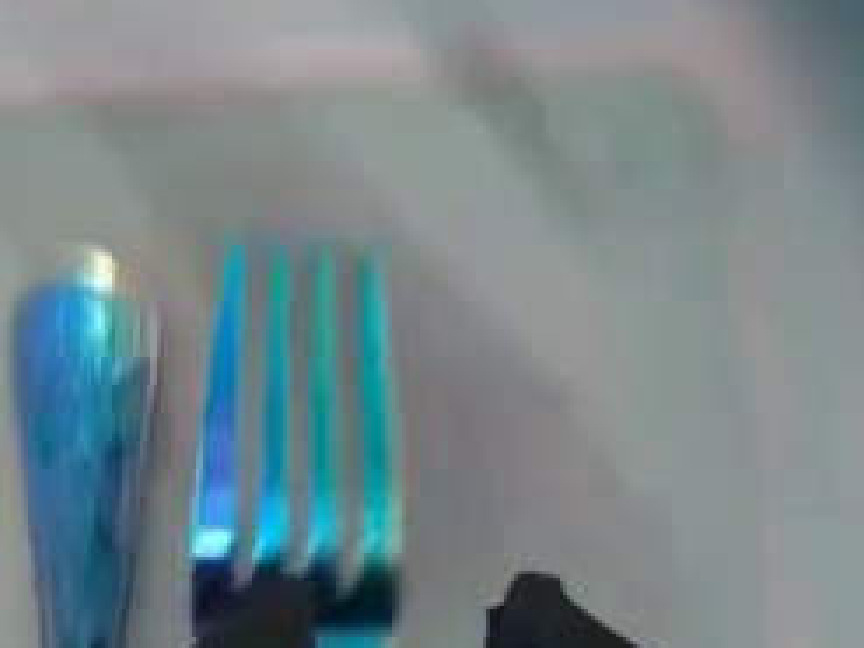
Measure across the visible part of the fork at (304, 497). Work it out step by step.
Actual span ≈ 2.7 cm
Opposite edges: (199, 491), (405, 503)
Span in the image = √((405 - 199)² + (503 - 491)²) = 206 px
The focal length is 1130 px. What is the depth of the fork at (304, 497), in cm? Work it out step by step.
Depth = focal length × actual span / span in the image = 1130 × 2.7 / 206 = 14.8 cm
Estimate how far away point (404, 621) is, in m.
0.153
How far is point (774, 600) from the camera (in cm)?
15.8
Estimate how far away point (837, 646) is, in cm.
15.8
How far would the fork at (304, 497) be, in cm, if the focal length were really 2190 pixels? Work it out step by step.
Depth = focal length × actual span / span in the image = 2190 × 2.7 / 206 = 28.7 cm
